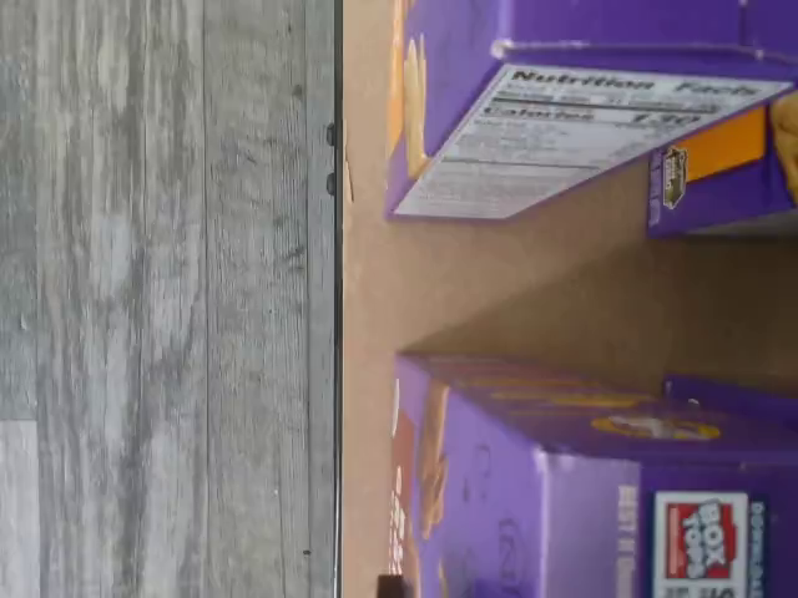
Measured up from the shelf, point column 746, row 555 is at 0.201 m.
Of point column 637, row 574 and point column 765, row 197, point column 765, row 197 is lower.
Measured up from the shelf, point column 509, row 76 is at 0.191 m.
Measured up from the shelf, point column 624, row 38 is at 0.201 m.
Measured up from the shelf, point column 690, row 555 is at 0.201 m.
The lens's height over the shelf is 0.295 m.
